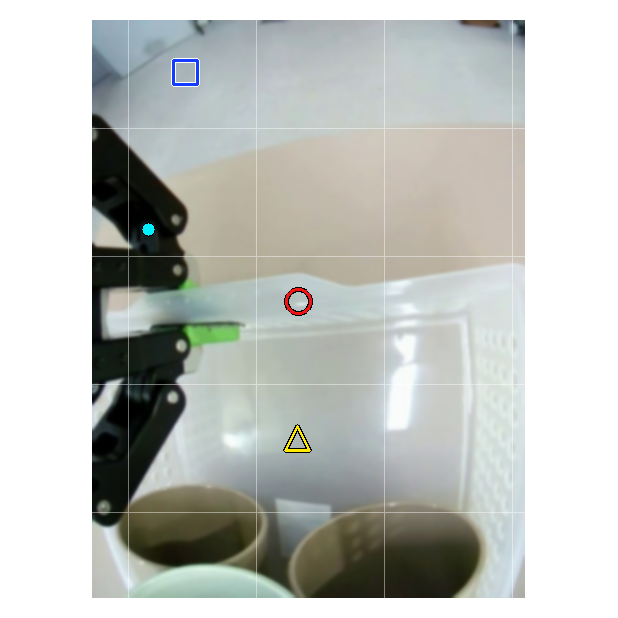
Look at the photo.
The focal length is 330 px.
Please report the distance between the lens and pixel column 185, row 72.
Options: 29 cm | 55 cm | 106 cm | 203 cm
203 cm
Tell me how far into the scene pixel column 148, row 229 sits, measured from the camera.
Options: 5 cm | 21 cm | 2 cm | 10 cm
10 cm
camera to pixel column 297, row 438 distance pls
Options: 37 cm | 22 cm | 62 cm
22 cm
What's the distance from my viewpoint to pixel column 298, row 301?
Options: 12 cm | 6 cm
12 cm
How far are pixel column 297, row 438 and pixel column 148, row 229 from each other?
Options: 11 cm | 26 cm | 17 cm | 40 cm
17 cm
